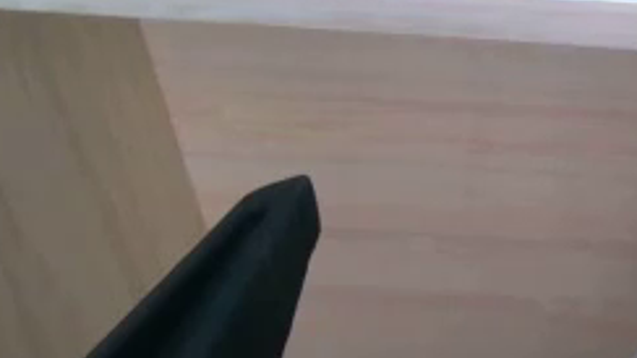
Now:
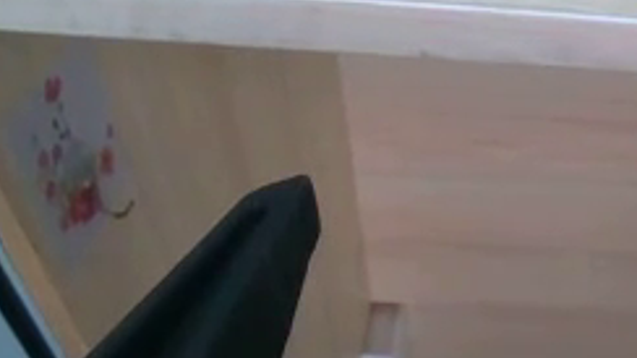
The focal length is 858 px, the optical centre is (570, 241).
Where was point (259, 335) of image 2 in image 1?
on the gripper
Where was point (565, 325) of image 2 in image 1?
[419, 308]
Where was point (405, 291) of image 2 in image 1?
hidden
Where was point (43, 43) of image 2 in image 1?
out of view
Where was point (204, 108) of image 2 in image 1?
out of view
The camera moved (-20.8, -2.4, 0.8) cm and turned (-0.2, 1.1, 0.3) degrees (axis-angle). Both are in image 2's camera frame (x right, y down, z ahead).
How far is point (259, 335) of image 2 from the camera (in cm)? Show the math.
Same point in image 1: it moves with the camera, so can't triangulate
Depth: about 10.8 cm
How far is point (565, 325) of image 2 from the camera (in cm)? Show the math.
Same point in image 1: (419, 308)
Lens distortion: small
With the camera's turn undone = (419, 308) rotated by (0.2, -1.1, -0.3) degrees = (402, 306)
Shift in x = 402 - 565 = -163 px
Pixels from centre = 402 - 570 = -168 px
Depth = (focal length * move right - pixels from centre * move ahead) / shift = (858 * (-20.8) - (-168) * 0.8) / (-163) = (-17846.4 - (-134.4)) / (-163) = -17712 / (-163) = 108.7 cm
